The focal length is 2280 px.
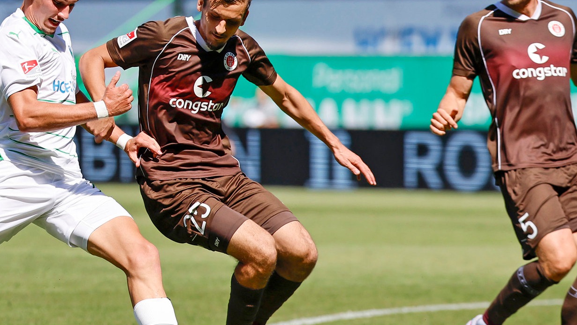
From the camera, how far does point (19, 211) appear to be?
10.4 meters

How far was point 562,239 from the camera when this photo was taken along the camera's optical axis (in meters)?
11.6

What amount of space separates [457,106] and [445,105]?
103mm

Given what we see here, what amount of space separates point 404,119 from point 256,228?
117 feet

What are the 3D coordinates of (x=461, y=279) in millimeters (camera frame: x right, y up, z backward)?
(1594, -1079, -21060)

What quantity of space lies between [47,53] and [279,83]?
1.93 m

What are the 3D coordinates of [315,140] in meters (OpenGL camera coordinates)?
(0.46, 0.38, -39.74)

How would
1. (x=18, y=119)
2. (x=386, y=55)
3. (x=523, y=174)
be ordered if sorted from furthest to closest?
(x=386, y=55) > (x=523, y=174) > (x=18, y=119)

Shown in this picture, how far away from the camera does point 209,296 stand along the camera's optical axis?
18800mm

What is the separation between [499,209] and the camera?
118 ft

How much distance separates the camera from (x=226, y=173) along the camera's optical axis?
1146cm

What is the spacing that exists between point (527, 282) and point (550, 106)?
94 centimetres

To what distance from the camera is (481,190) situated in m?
39.8

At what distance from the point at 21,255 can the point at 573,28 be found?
12114mm

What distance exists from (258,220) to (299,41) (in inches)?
1454

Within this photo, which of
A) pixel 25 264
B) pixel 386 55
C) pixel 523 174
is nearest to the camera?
pixel 523 174

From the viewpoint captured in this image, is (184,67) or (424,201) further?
(424,201)

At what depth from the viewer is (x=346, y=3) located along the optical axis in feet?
155

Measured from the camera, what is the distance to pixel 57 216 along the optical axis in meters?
10.6

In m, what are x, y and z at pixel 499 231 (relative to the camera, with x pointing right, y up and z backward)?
(2.73, -0.89, -29.53)

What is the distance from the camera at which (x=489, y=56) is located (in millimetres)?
12164

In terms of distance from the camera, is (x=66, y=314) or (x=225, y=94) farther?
(x=66, y=314)

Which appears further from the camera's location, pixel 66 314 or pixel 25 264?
pixel 25 264
